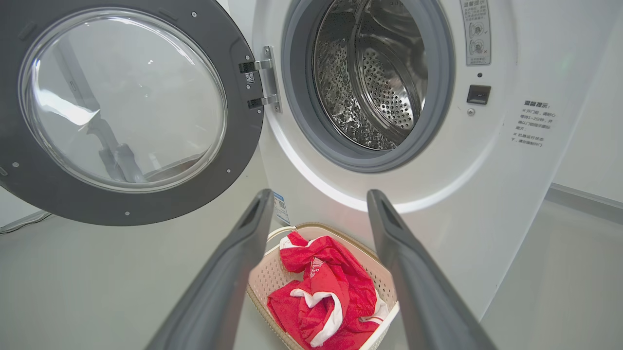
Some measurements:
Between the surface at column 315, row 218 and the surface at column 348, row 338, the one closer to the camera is the surface at column 348, row 338.
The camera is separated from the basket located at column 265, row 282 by 19.6 in.
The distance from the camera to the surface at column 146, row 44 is 13.4 in.
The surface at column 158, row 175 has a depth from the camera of 16.2 in.
